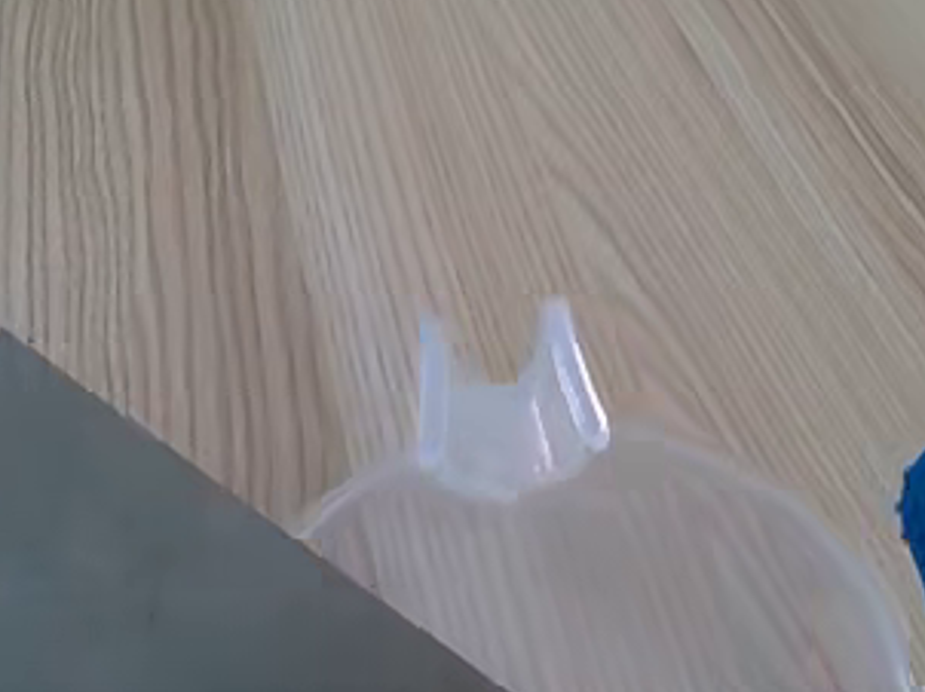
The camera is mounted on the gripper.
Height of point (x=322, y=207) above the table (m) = 0.000
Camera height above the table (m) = 0.234
